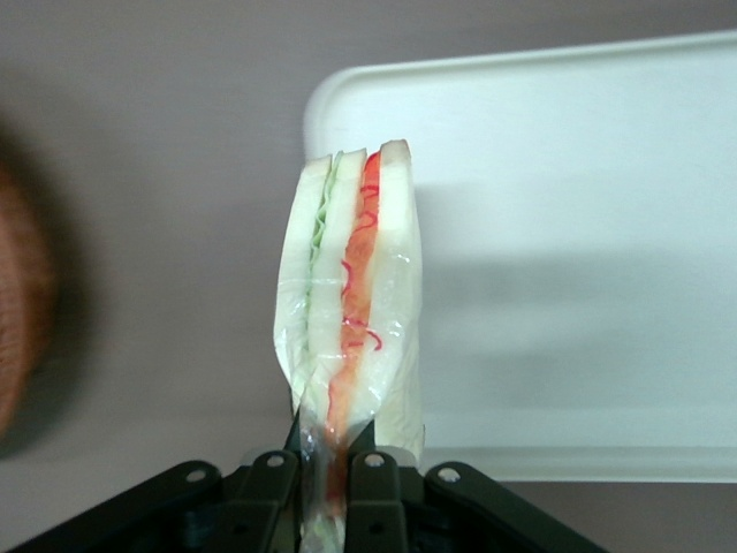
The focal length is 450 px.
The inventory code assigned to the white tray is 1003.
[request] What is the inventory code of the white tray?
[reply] The inventory code of the white tray is 1003.
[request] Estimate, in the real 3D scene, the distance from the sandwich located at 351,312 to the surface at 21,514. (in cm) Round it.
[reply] roughly 40 centimetres
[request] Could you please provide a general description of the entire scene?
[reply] A black gripper is holding a sandwich in clear wrapping above a plain grey surface. A white tray with rounded corners lies on the right, and part of a brown, woven-looking object is visible at the left edge.
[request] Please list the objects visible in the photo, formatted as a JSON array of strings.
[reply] ["wrapped sandwich", "white tray", "brown woven object", "black gripper"]
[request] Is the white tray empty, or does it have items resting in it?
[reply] The visible part of the white tray appears to be empty.
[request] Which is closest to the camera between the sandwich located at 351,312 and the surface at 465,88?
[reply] the sandwich located at 351,312
